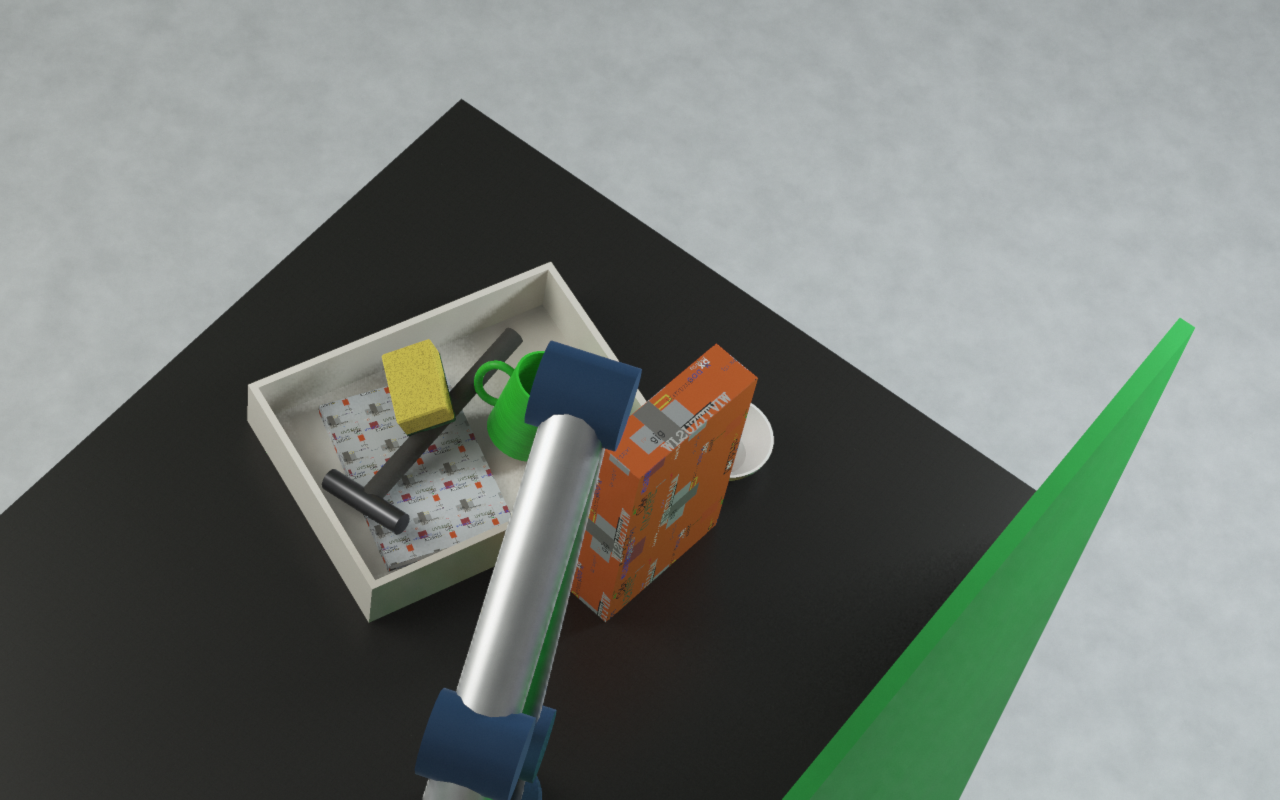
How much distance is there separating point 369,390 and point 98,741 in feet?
1.782

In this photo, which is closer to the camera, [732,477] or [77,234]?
[732,477]

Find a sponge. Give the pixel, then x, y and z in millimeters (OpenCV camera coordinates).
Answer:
(418, 387), at (-252, -14, 3210)

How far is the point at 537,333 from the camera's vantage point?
339.2cm

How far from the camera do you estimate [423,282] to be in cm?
341.6

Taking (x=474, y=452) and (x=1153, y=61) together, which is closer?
(x=474, y=452)

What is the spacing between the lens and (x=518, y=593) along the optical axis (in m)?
2.467

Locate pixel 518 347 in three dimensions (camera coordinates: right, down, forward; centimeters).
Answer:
(-14.5, -6.3, 337.7)

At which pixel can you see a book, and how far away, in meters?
[429,490], 3.235 meters

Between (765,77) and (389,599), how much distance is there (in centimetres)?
184.9

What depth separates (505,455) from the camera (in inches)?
129.54

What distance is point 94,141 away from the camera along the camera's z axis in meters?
4.493

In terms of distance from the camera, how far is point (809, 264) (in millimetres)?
4535

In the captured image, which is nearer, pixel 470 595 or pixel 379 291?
pixel 470 595

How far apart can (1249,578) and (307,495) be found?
68.38 inches

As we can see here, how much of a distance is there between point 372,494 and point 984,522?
2.369 ft

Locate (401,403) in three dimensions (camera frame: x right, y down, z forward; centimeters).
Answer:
(-27.1, 0.4, 320.7)

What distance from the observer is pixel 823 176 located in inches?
182.67

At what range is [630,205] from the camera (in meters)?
4.556
